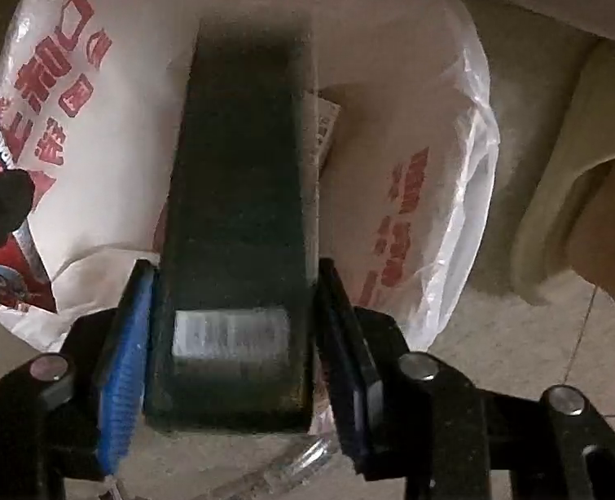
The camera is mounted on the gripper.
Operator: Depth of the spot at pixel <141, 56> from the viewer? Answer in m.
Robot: About 0.308 m
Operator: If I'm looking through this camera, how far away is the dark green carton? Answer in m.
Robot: About 0.116 m
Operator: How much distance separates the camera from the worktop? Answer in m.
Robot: Not found
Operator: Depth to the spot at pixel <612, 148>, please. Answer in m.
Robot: About 0.340 m
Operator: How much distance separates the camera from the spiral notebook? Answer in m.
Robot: Can't see any spiral notebook
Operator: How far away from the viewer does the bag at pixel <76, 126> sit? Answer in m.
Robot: About 0.271 m
